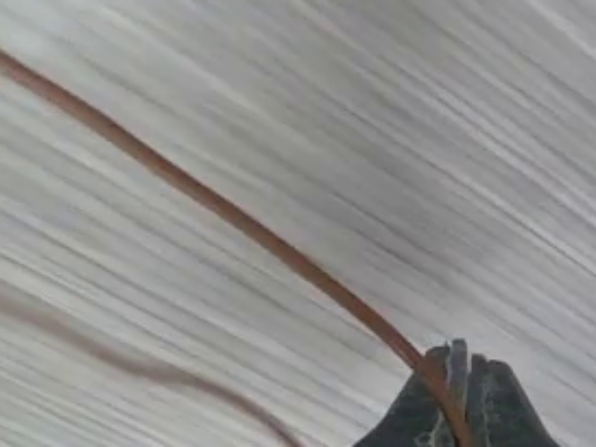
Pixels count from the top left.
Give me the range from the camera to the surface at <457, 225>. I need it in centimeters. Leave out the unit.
16.6
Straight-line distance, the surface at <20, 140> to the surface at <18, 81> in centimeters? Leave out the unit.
0.9
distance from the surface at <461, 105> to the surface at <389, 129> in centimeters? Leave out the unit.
1.3
